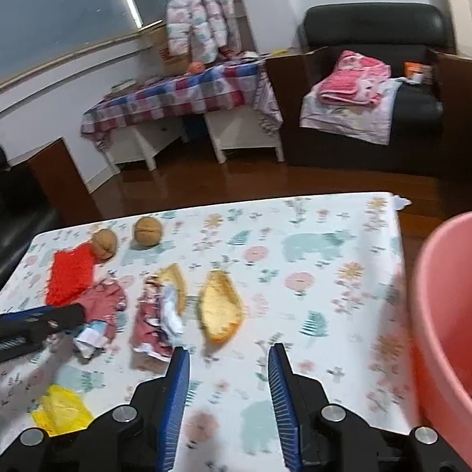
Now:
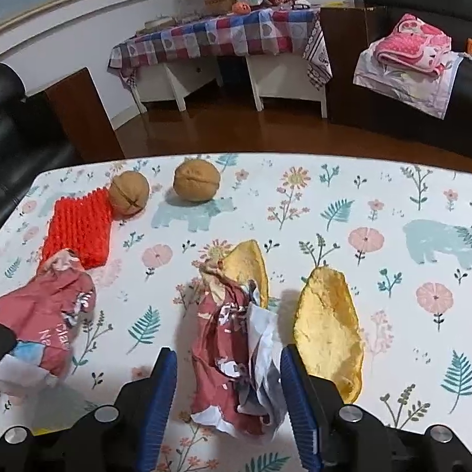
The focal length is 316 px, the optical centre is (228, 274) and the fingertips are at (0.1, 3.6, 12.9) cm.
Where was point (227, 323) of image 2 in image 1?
[155, 302]
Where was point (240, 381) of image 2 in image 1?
[160, 328]
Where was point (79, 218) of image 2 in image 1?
[72, 264]
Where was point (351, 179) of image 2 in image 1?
[250, 215]
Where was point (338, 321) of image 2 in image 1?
[228, 301]
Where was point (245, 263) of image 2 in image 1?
[170, 276]
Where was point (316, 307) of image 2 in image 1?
[214, 295]
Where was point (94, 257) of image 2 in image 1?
[84, 287]
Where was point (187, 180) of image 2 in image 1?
[140, 231]
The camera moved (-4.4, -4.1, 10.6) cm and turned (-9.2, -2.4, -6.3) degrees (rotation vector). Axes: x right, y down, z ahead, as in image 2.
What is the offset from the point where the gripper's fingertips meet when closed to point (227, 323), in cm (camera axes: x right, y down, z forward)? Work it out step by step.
Same point in image 1: (155, 302)
Lens distortion: small
Corrected for the turn = (155, 302) rotated by (9.2, 2.4, 6.3) degrees = (169, 244)
Disparity in y = 244 - 323 = -79 px
Pixels from centre = 244 - 274 = -30 px
Depth = (focal length * move down - pixels from centre * move ahead) / disparity = (316 * (-4.1) - (-30) * 10.6) / (-79) = (-1295.6 - (-318)) / (-79) = -977.6 / (-79) = 12.4 cm
Right of the camera = (x - centre x) * depth / focal length = (227 - 228) * 12.4 / 316 = 0.0 cm
Down from the camera = (y - centre y) * depth / focal length = (323 - 274) * 12.4 / 316 = 1.9 cm
Offset = (right, down, depth) - fingertips = (0.0, 1.9, 12.4) - (0.1, 3.6, 12.9) = (-0.1, -1.7, -0.5) cm
Would the fingertips close on that exact spot? maybe
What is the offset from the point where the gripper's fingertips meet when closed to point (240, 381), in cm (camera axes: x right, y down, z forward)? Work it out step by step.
Same point in image 1: (160, 328)
Lens distortion: small
Corrected for the turn = (160, 328) rotated by (9.2, 2.4, 6.3) degrees = (172, 270)
Disparity in y = 270 - 381 = -111 px
Pixels from centre = 270 - 274 = -4 px
Depth = (focal length * move down - pixels from centre * move ahead) / disparity = (316 * (-4.1) - (-4) * 10.6) / (-111) = (-1295.6 - (-42.4)) / (-111) = -1253.2 / (-111) = 11.3 cm
Right of the camera: about 0.5 cm
Down from the camera: about 4.0 cm
Offset = (right, down, depth) - fingertips = (0.5, 4.0, 11.3) - (0.1, 3.6, 12.9) = (0.4, 0.4, -1.6) cm
Would the fingertips close on that exact spot? yes
